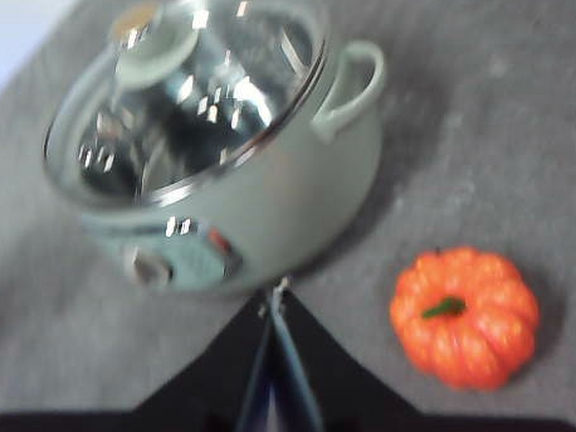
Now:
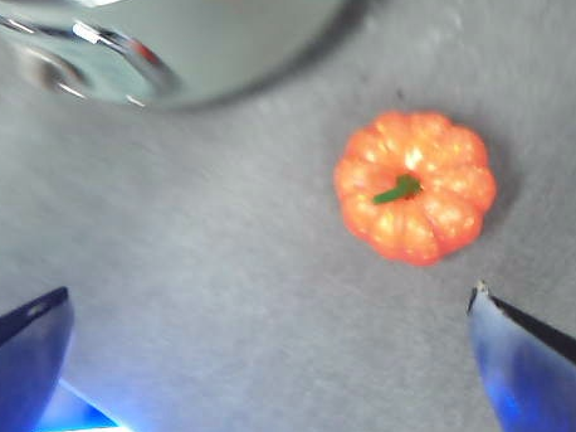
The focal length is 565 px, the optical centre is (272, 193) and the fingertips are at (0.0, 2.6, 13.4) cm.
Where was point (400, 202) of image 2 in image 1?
[451, 321]
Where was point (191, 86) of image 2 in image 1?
[253, 265]
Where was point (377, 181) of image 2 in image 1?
[425, 305]
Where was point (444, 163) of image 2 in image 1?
[480, 281]
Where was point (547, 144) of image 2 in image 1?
out of view
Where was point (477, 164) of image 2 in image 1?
[510, 278]
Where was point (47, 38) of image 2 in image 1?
[146, 237]
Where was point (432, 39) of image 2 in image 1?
[453, 204]
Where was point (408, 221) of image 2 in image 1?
[461, 336]
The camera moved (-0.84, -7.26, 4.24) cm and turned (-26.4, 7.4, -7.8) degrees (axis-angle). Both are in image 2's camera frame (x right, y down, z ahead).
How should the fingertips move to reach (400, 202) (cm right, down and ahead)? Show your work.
Same point in image 1: (451, 321)
Lens distortion: small
With the camera's turn undone = (451, 321) rotated by (26.4, -7.4, 7.8) degrees = (371, 74)
Parallax in y = 74 - 202 = -128 px
Pixels from centre = 74 - 193 = -119 px
Depth = (focal length * move down - pixels from centre * move ahead) / parallax = (565 * (-7.26) - (-119) * 4.24) / (-128) = (-4101.9 - (-504.56)) / (-128) = -3597.34 / (-128) = 28.1 cm
Right of the camera = (x - centre x) * depth / focal length = (400 - 272) * 28.1 / 565 = 6.4 cm
Down from the camera = (y - centre y) * depth / focal length = (202 - 193) * 28.1 / 565 = 0.4 cm
Offset = (right, down, depth) - fingertips = (6.4, 0.4, 28.1) - (0.0, 2.6, 13.4) = (6.4, -2.2, 14.7) cm
Between the fingers? no
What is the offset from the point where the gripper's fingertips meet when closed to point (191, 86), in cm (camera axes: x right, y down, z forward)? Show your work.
Same point in image 1: (253, 265)
Lens distortion: small
With the camera's turn undone = (253, 265) rotated by (26.4, -7.4, 7.8) degrees = (184, -12)
Parallax in y = -12 - 86 = -98 px
Pixels from centre = -12 - 193 = -205 px
Depth = (focal length * move down - pixels from centre * move ahead) / parallax = (565 * (-7.26) - (-205) * 4.24) / (-98) = (-4101.9 - (-869.2)) / (-98) = -3232.7 / (-98) = 33.0 cm
Right of the camera = (x - centre x) * depth / focal length = (191 - 272) * 33.0 / 565 = -4.7 cm
Down from the camera = (y - centre y) * depth / focal length = (86 - 193) * 33.0 / 565 = -6.2 cm
Offset = (right, down, depth) - fingertips = (-4.7, -6.2, 33.0) - (0.0, 2.6, 13.4) = (-4.7, -8.8, 19.6) cm
Between the fingers? no
